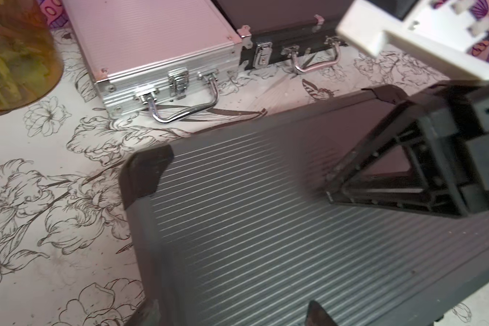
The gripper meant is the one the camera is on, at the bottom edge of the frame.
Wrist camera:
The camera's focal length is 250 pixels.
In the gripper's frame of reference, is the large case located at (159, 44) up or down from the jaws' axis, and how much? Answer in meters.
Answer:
Up: 0.085 m.
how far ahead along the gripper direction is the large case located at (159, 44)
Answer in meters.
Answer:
0.310 m.
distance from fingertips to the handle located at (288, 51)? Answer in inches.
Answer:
16.4 in.
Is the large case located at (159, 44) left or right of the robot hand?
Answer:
Left.
